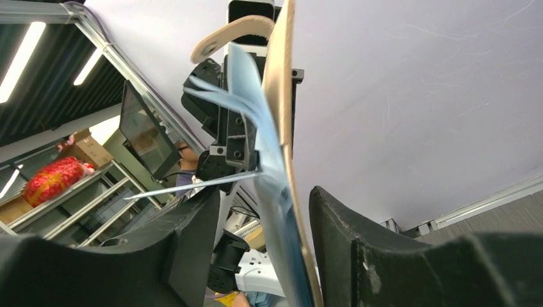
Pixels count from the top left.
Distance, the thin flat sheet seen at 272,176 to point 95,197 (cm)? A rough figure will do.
432 centimetres.
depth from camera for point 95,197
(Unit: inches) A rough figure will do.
146 inches.
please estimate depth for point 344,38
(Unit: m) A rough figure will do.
0.57 metres.
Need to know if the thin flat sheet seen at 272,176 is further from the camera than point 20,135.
No.
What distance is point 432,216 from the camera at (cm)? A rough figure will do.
70 centimetres.
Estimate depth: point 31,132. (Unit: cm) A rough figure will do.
352 centimetres.
